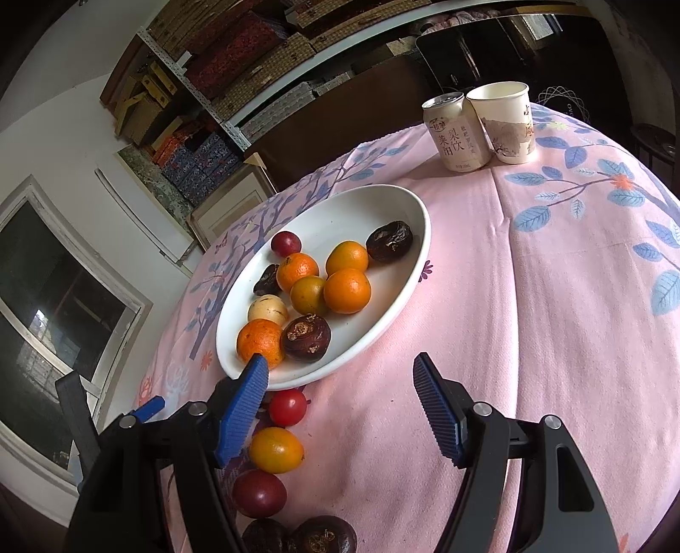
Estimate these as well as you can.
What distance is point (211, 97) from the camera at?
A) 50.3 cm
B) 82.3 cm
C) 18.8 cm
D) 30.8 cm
B
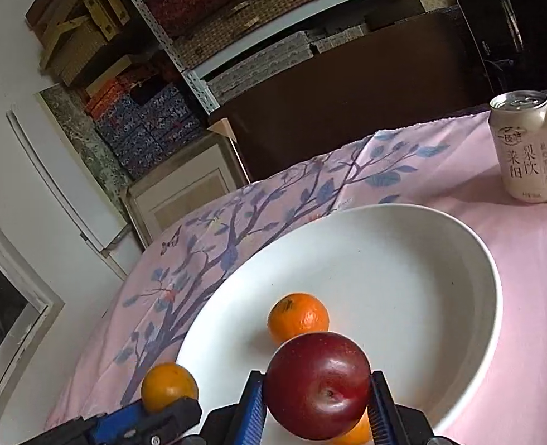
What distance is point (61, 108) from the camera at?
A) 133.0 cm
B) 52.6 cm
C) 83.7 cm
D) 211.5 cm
A
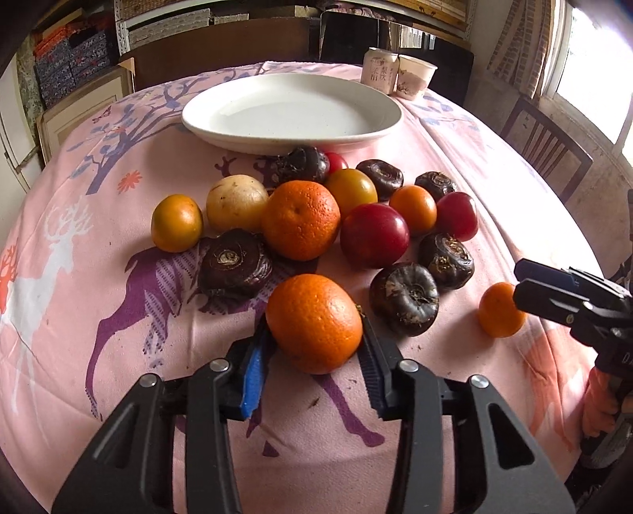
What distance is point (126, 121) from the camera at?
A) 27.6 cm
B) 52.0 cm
A
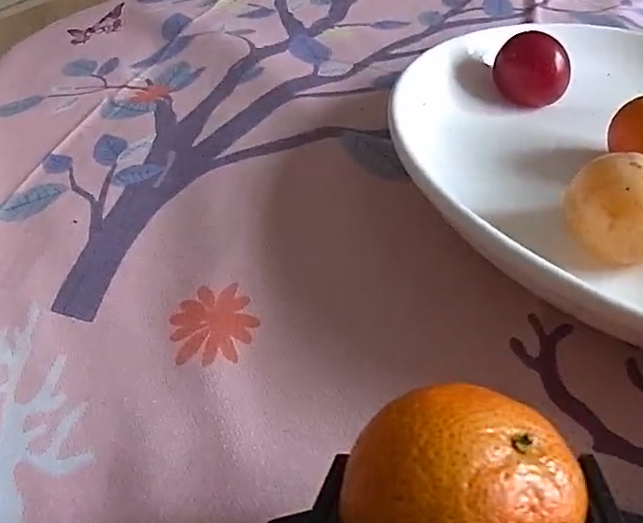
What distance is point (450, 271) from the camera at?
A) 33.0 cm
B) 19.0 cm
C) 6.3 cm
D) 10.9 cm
B
